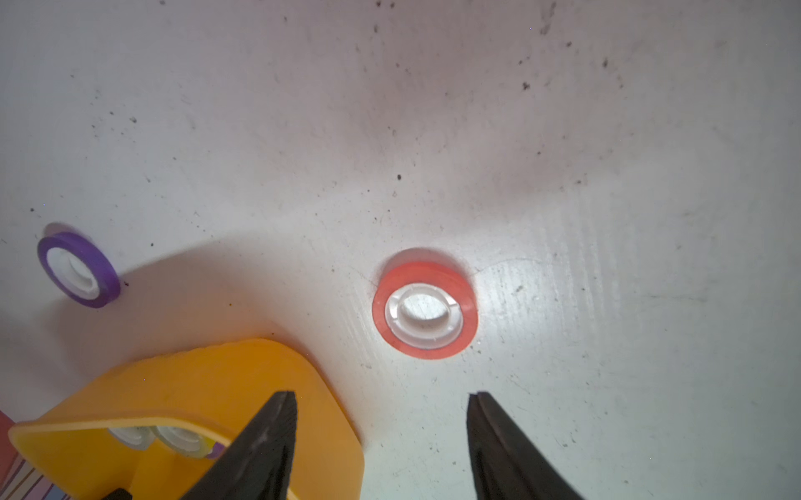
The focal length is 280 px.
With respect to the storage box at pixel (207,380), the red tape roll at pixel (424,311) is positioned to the right in the frame.
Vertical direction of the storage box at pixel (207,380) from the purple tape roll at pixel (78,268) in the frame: down
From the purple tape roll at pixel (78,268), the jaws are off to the right as seen in the photo.
